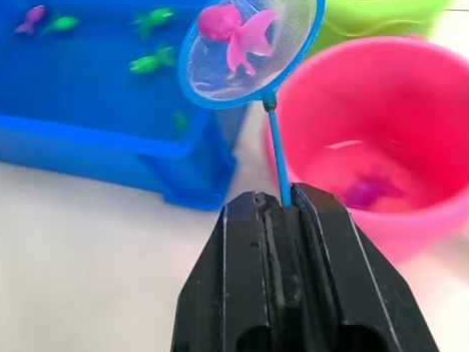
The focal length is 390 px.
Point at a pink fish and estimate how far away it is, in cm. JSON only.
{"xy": [220, 24], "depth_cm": 18.0}
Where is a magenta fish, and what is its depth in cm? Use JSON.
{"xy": [374, 186], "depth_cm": 25.2}
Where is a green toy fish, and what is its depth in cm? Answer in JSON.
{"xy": [157, 17], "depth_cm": 37.4}
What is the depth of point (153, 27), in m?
0.383
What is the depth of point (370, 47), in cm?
20.8
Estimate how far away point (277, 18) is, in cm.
17.4
